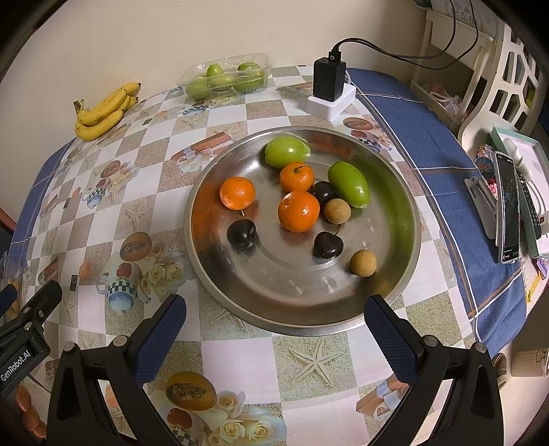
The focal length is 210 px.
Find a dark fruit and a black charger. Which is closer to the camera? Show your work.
Dark fruit: at (328, 245), depth ≈ 18.0 cm
Black charger: at (328, 73), depth ≈ 22.6 cm
Comparison: 18.0 < 22.6
Answer: dark fruit
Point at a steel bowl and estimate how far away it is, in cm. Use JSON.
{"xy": [284, 290], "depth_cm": 18.6}
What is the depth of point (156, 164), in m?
0.270
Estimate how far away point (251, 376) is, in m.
0.151
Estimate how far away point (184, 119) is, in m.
0.315
